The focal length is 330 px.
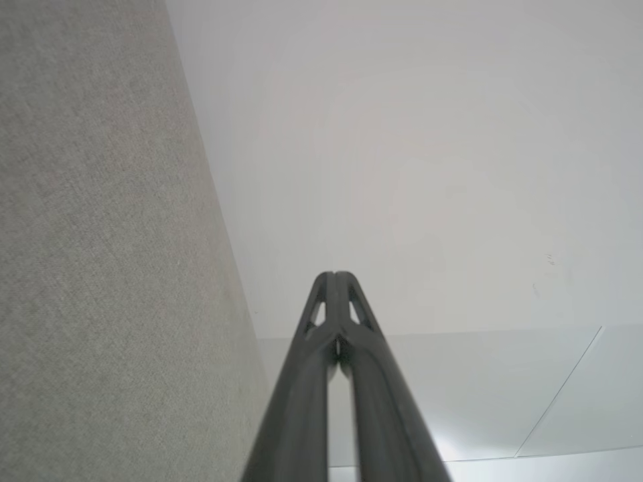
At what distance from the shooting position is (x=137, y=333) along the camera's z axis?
23.2cm

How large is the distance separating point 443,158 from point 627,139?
27.7cm

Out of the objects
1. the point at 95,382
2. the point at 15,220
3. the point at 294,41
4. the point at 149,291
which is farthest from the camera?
the point at 294,41

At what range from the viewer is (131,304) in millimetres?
226

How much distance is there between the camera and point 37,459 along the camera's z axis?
159mm

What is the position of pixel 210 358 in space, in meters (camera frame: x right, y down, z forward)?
(-0.118, 0.124, 0.354)

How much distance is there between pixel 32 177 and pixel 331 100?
0.392 m

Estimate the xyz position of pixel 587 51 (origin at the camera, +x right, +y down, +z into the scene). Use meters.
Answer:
(0.355, -0.255, 0.403)

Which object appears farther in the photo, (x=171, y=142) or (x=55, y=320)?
(x=171, y=142)

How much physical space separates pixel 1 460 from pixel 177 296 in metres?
0.156

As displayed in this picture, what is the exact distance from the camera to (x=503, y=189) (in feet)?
1.736

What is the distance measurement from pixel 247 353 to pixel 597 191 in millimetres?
628

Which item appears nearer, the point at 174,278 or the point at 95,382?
the point at 95,382

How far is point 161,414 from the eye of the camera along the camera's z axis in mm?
261

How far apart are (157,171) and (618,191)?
67.6cm

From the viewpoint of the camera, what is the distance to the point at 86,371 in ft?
0.617

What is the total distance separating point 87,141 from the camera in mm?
192

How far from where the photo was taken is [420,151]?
1.665ft

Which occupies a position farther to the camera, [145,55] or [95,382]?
[145,55]

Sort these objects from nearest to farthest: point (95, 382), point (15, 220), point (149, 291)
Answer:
point (15, 220), point (95, 382), point (149, 291)

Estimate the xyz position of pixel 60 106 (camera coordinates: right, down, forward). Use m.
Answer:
(-0.139, -0.072, 0.172)

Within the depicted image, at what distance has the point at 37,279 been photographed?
6.26 inches

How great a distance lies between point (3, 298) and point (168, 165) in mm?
168
